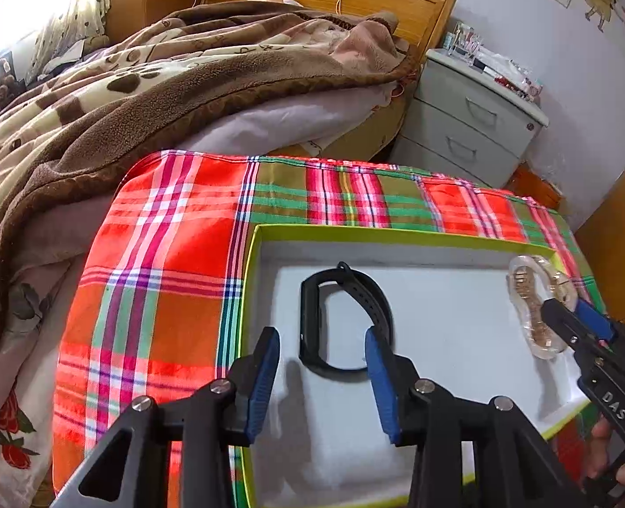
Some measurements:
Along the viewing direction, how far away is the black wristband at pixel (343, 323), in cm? 15.8 centimetres
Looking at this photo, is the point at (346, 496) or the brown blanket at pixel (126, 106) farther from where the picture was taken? the brown blanket at pixel (126, 106)
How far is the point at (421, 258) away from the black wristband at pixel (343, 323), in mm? 75 millimetres
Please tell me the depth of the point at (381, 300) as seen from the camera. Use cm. 15.3 centimetres
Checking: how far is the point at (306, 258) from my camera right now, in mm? 173 millimetres
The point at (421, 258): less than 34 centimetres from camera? yes
